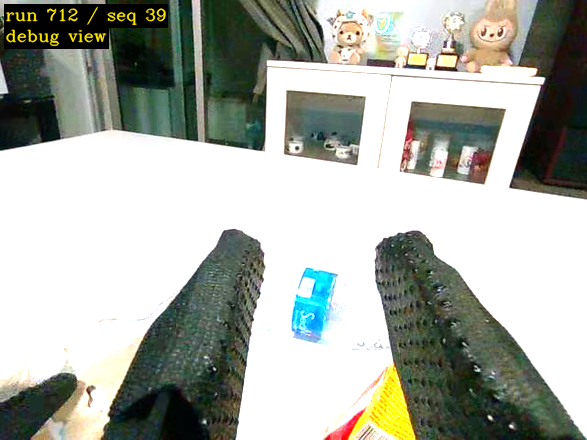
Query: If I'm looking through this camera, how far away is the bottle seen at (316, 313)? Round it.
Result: Approx. 26 cm
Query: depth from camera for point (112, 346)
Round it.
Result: Approx. 25 cm
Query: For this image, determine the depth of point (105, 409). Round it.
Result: Approx. 20 cm
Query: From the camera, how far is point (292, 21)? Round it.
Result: Approx. 127 cm
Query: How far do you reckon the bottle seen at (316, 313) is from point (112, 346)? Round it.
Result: Approx. 14 cm
